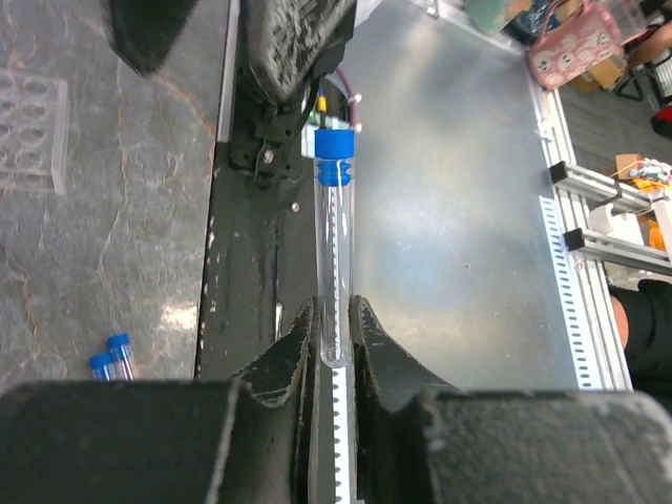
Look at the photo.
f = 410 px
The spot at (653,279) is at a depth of 757 mm.
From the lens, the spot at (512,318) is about 497 mm away.
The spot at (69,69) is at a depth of 333 mm.
